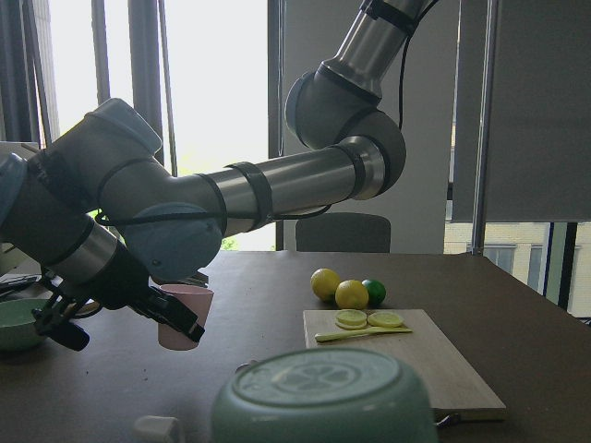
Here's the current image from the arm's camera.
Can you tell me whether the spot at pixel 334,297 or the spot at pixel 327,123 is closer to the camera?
the spot at pixel 327,123
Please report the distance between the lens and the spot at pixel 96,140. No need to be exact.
426 mm
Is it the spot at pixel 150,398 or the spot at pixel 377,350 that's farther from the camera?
the spot at pixel 377,350
